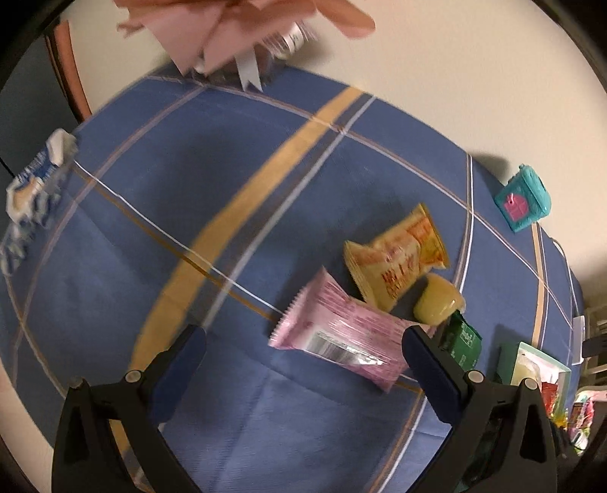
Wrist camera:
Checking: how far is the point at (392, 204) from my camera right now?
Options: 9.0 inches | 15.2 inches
9.0 inches
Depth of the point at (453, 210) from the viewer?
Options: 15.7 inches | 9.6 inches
9.6 inches
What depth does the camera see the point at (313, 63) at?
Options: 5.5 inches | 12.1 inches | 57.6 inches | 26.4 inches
12.1 inches
